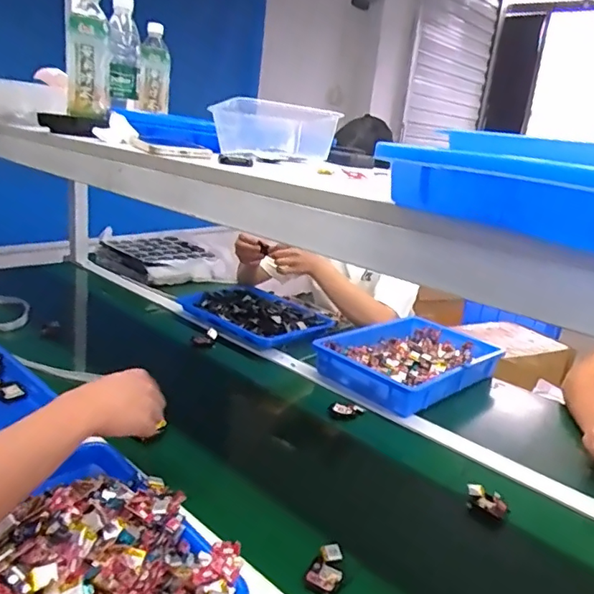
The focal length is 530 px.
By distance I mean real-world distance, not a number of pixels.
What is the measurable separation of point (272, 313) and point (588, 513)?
0.710 metres

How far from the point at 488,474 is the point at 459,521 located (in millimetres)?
81

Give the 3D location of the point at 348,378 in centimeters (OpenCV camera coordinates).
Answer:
(9.5, 15.0, 97.8)

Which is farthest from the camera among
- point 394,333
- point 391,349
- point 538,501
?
point 394,333

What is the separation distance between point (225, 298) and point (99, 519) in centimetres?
76.8

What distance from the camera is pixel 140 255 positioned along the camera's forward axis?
58.39 inches

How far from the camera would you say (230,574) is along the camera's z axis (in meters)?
0.527

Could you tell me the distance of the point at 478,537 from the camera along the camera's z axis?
2.332 ft

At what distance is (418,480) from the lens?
2.500 feet

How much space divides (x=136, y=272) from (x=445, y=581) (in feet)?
3.608

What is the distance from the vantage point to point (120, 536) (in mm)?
513

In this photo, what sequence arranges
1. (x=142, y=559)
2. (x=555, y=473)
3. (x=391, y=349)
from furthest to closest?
(x=391, y=349)
(x=555, y=473)
(x=142, y=559)

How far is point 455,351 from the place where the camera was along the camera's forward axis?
1.151m

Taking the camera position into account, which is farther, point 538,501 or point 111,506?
point 538,501

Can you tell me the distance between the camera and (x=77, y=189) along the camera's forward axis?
1404 mm

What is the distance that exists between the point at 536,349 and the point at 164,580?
2.252 m

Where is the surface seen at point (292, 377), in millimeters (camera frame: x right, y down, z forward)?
(-10, 181, 1195)

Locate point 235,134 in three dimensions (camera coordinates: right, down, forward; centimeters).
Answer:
(-7.8, -20.6, 66.4)

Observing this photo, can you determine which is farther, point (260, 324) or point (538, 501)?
point (260, 324)

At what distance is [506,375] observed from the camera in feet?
7.549

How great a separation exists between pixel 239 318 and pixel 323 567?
660mm

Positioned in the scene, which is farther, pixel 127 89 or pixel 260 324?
pixel 260 324

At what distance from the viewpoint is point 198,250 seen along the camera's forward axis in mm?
1568
